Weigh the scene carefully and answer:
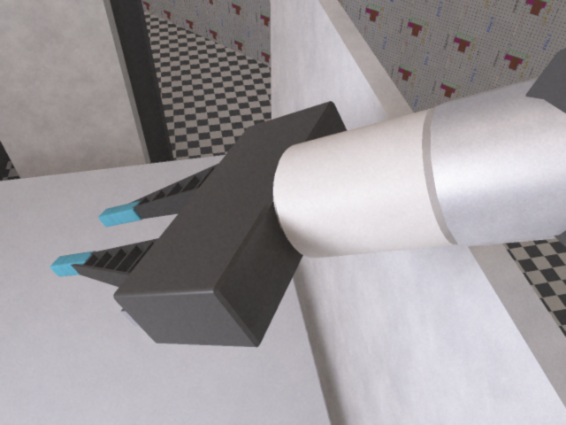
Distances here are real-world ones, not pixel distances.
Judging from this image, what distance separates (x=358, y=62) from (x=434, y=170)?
0.904ft

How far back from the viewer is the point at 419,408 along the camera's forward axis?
35.9 centimetres

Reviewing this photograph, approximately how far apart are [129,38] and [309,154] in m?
1.36

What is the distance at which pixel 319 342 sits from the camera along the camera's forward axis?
73.4cm

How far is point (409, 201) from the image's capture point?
0.500 feet

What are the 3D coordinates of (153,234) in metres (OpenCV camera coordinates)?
(-0.222, 0.037, 0.803)

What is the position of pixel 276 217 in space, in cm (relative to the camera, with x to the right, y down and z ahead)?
(-0.3, 0.2, 18.6)

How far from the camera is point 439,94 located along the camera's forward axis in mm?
1858

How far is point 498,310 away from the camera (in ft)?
0.78

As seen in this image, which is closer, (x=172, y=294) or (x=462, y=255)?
(x=172, y=294)

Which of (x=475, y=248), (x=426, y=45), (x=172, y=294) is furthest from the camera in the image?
(x=426, y=45)

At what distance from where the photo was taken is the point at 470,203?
142 millimetres

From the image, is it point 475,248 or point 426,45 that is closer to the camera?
point 475,248

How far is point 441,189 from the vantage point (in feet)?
0.48

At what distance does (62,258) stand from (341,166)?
0.20 meters

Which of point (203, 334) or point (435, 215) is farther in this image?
point (203, 334)

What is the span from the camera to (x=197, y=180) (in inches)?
11.05

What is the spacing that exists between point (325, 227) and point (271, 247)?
0.075 ft

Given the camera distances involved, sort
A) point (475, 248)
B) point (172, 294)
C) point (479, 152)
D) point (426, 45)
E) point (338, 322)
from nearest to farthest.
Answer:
point (479, 152), point (172, 294), point (475, 248), point (338, 322), point (426, 45)

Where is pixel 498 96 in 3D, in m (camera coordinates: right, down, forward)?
(0.066, -0.036, 0.144)

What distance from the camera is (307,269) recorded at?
2.480ft

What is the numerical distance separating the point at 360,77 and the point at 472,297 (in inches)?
8.28

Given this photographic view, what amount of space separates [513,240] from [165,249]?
0.13 meters
